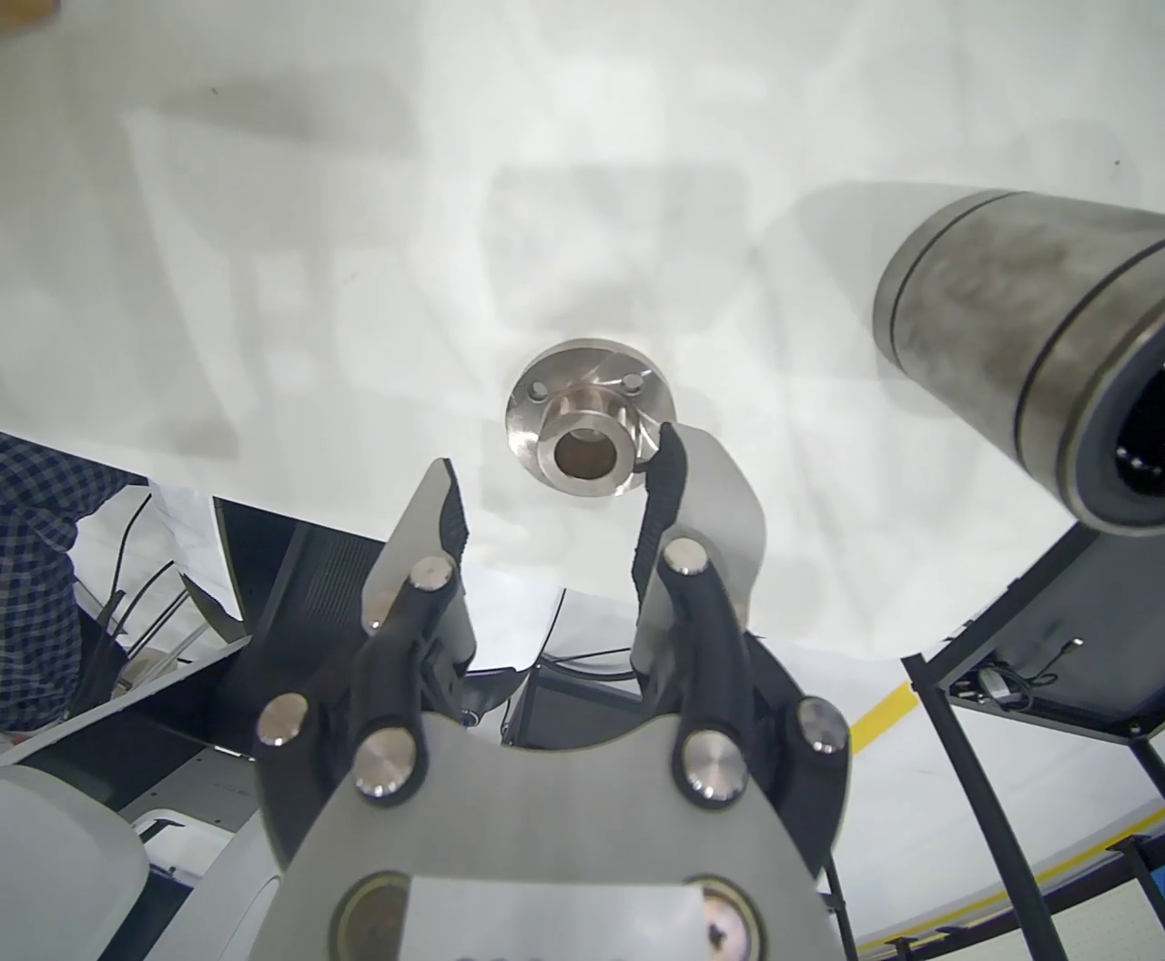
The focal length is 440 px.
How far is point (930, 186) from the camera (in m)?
0.10
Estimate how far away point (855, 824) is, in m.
1.42
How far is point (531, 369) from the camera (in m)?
0.13
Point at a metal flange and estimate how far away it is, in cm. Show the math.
Pixel: (582, 400)
Endpoints: (548, 485), (627, 347)
Size in the image = sqrt((627 - 548)**2 + (485 - 347)**2) = 159 px
Real size ~ 4.7 cm
Distance = focal length * real size / size in the image = 440 * 4.7 / 159 = 13.0 cm
